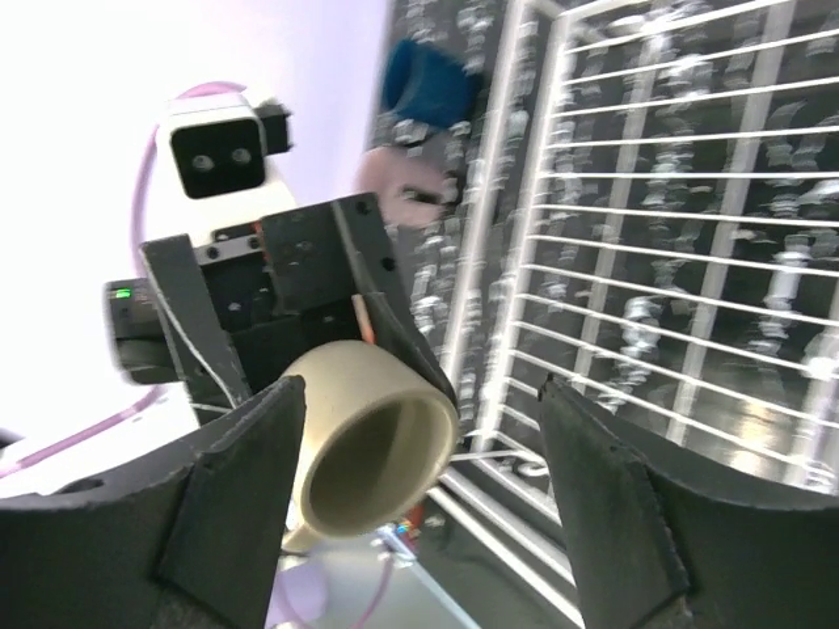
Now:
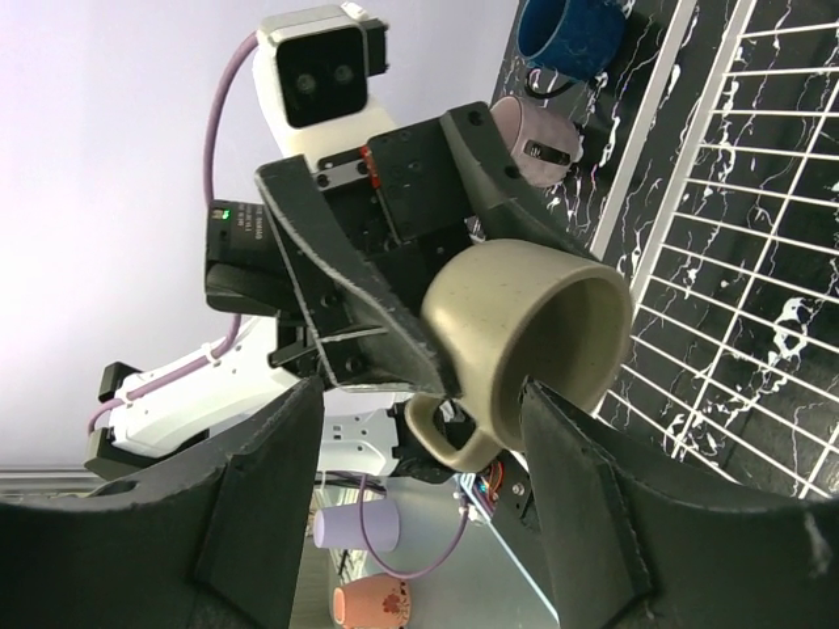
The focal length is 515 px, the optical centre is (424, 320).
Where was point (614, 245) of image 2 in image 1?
[487, 274]
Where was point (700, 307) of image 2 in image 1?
[569, 316]
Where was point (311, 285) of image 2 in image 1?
moved
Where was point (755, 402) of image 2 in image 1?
[630, 395]
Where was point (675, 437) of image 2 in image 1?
hidden
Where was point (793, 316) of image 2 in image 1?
[642, 312]
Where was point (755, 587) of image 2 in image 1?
on the gripper
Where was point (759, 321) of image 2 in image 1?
[617, 321]
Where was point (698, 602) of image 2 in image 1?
on the gripper
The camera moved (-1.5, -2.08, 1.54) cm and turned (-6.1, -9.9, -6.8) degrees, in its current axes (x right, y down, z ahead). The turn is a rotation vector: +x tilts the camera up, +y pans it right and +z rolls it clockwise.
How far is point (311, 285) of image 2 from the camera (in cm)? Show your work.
Same point in image 1: it moved, so can't triangulate
Estimated depth ≈ 21.6 cm
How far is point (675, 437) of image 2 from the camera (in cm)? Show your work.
Same point in image 1: hidden, so can't triangulate
Estimated depth ≈ 42.9 cm
